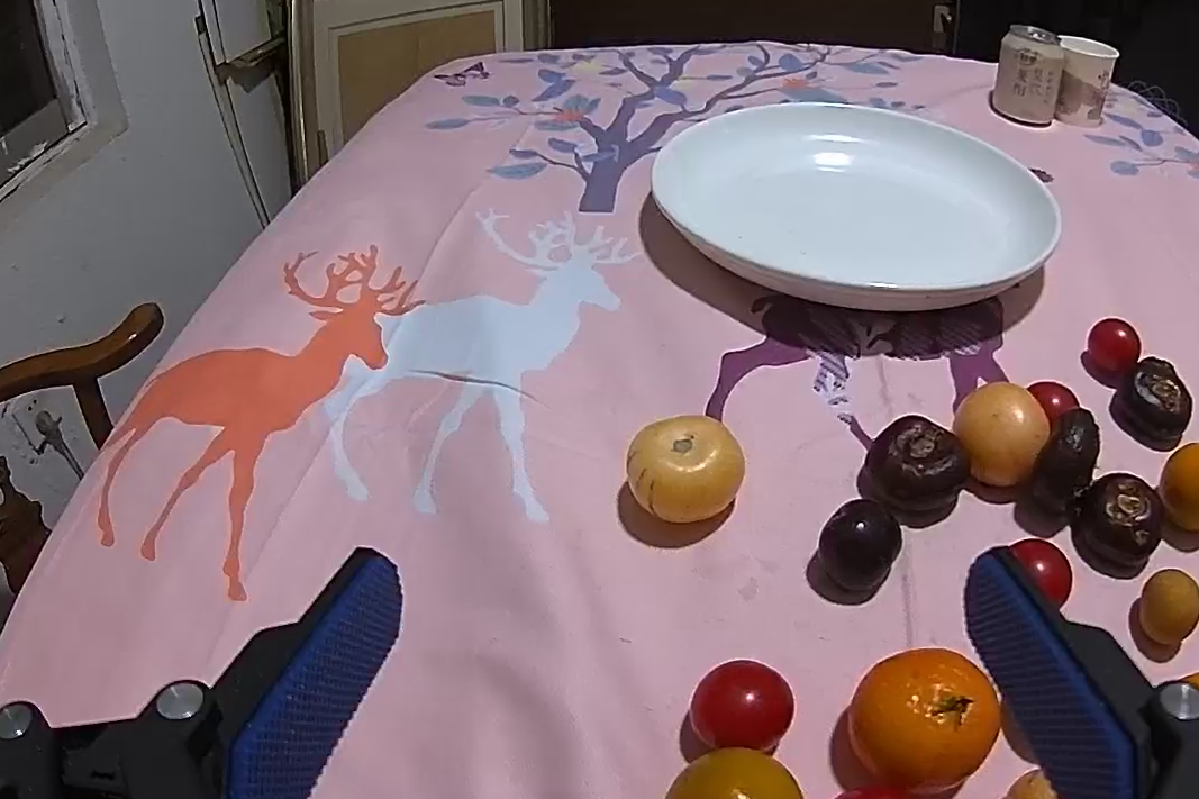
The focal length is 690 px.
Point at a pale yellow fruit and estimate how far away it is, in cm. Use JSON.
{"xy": [687, 471], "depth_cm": 24.6}
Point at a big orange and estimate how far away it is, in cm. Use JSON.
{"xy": [925, 717], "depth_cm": 16.4}
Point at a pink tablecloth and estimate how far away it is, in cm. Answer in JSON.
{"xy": [489, 634], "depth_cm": 21.7}
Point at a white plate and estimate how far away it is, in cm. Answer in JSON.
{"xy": [854, 202], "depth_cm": 44.3}
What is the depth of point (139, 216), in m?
1.05
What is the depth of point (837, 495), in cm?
27.1
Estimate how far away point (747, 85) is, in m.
0.64
